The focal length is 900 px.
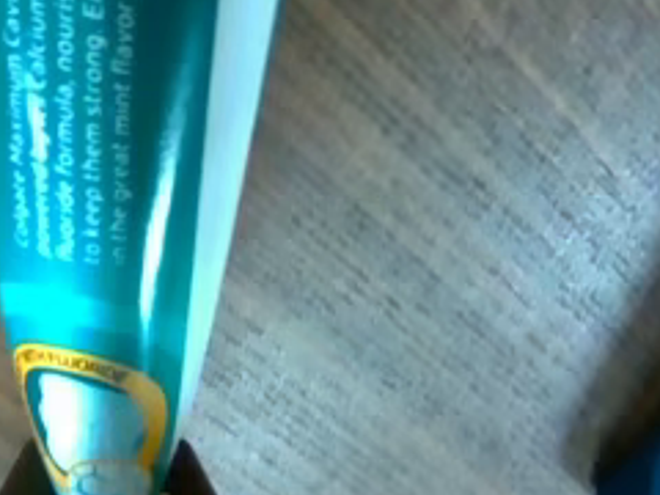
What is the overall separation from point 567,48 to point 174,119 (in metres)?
0.038

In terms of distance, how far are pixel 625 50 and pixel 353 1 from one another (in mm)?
24

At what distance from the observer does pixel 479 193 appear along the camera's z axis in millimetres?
90

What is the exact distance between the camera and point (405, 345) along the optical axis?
101mm

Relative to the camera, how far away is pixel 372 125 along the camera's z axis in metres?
0.084

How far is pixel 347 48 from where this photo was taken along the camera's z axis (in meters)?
0.079

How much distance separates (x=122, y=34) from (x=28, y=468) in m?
0.045

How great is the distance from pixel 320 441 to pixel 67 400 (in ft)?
0.151

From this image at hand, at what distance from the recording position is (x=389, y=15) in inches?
3.05

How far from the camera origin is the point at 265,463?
0.363ft

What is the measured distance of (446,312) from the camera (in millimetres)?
99

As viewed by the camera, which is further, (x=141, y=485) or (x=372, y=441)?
(x=372, y=441)

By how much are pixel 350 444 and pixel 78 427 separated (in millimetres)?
47

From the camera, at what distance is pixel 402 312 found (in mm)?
98

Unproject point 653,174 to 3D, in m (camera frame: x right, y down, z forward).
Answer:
(0.029, -0.007, 0.091)

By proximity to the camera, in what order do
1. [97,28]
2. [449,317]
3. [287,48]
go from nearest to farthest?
[97,28]
[287,48]
[449,317]

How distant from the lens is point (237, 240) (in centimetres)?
9.0

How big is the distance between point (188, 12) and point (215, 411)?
0.058 metres

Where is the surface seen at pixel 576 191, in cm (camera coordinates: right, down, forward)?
(2.2, -0.6, 9.1)

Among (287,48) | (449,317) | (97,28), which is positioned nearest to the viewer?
(97,28)

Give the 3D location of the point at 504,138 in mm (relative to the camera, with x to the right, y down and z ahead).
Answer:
(15, -10, 86)

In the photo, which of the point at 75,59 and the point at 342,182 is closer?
the point at 75,59
